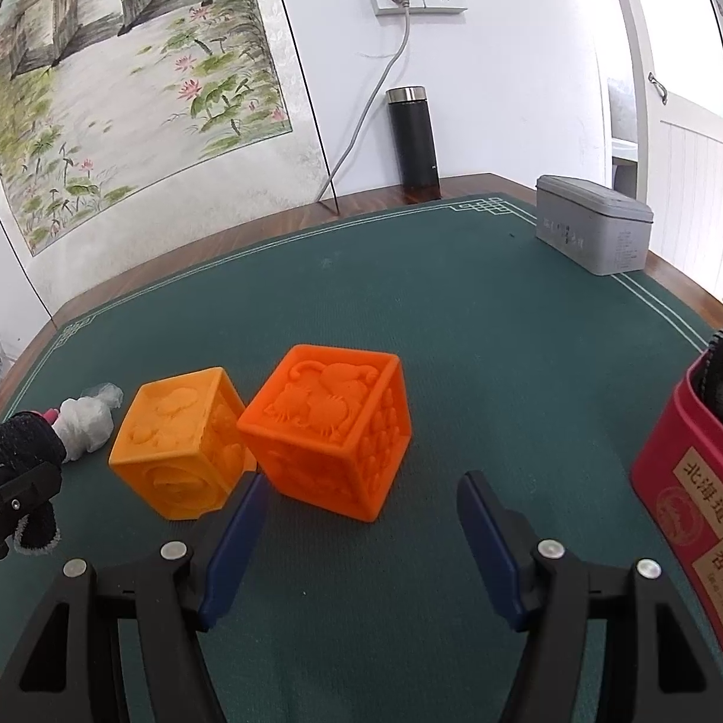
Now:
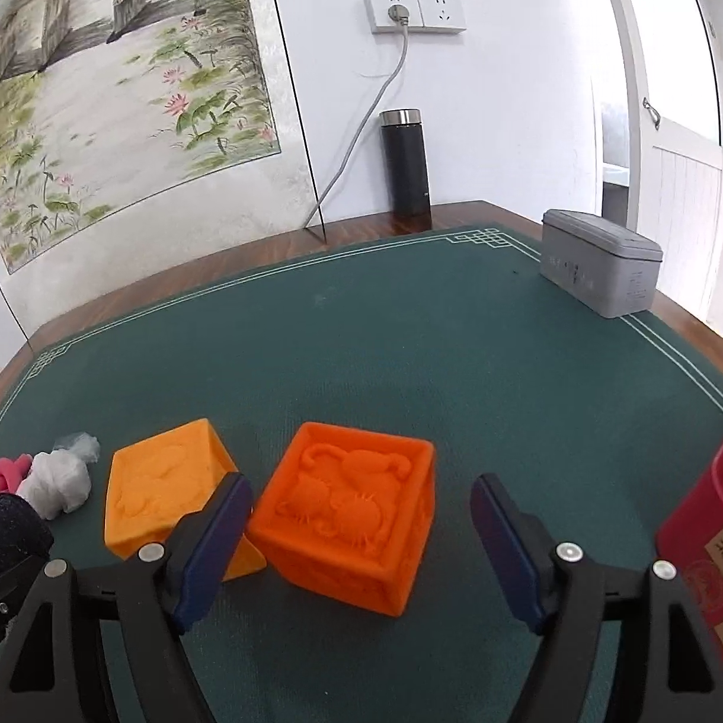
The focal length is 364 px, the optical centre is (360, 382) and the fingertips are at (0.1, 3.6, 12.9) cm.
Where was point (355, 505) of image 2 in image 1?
[327, 403]
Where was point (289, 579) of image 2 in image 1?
[278, 488]
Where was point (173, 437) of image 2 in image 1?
[188, 380]
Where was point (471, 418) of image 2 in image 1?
[456, 358]
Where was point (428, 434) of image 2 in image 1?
[415, 370]
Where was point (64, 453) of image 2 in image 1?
[89, 399]
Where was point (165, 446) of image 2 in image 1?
[179, 388]
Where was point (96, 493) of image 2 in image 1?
[115, 430]
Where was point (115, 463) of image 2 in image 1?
[138, 396]
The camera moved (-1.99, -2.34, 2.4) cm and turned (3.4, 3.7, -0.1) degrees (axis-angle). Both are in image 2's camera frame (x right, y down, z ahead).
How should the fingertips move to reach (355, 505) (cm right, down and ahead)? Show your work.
In image 1: (327, 403)
Lens distortion: small
With the camera's turn undone = (327, 403) rotated by (-3.4, -3.7, 0.1) degrees = (303, 425)
Disparity in y = 425 - 505 = -80 px
Pixels from centre = 425 - 382 = 43 px
Depth = (focal length · move down - pixels from centre · move ahead) / disparity = (364 · (-2.34) - 43 · 2.4) / (-80) = (-851.76 - 103.2) / (-80) = -954.96 / (-80) = 11.9 cm
Right of the camera ≈ -0.2 cm
Down from the camera ≈ 4.2 cm
From the fingertips = (right, down, depth) - fingertips = (-0.2, 4.2, 11.9) - (0.1, 3.6, 12.9) = (-0.3, 0.6, -1.0) cm
Is that point where the fingertips would close? yes
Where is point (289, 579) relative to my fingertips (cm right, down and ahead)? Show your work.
In image 1: (278, 488)
Lens distortion: too large to triangulate
Depth ≈ 13.7 cm
Right of the camera ≈ -3.1 cm
Down from the camera ≈ 8.4 cm
From the fingertips = (right, down, depth) - fingertips = (-3.1, 8.4, 13.7) - (0.1, 3.6, 12.9) = (-3.2, 4.8, 0.8) cm
Is that point where the fingertips would close? no
